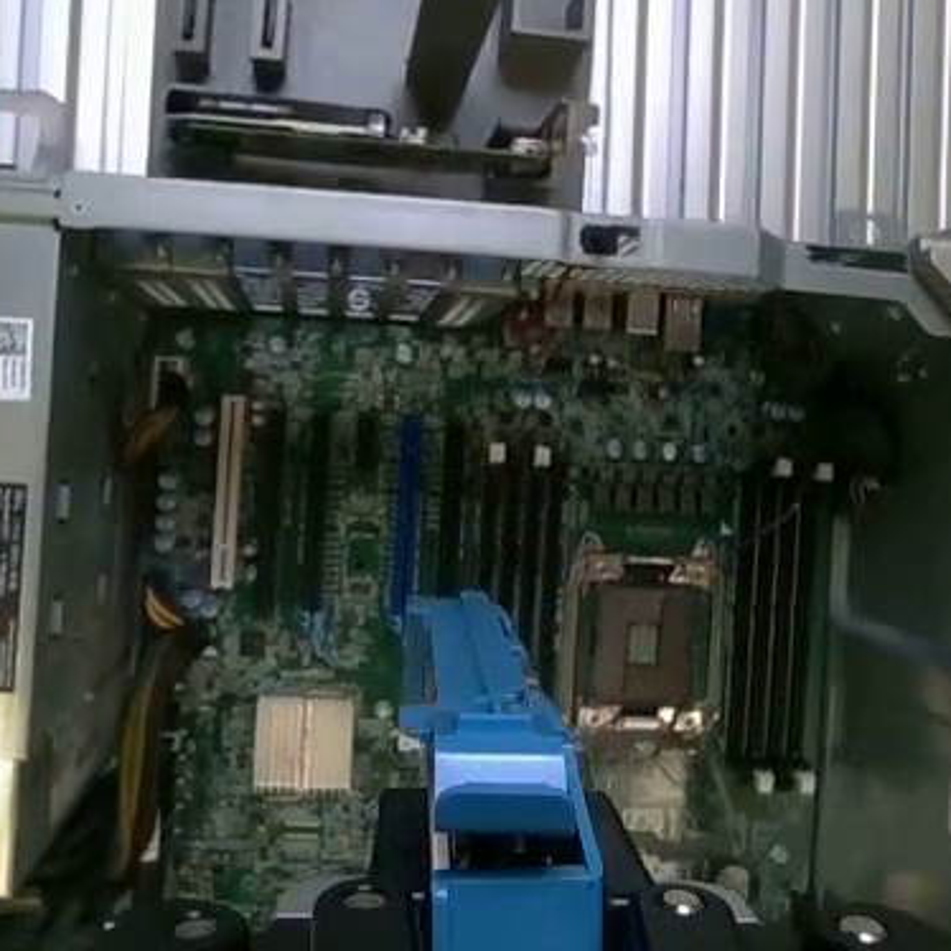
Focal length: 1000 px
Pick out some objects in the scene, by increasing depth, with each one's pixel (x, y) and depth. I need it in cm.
1. round silver metal object: [865, 931]; 9.5 cm
2. green motherboard: [636, 499]; 47.0 cm

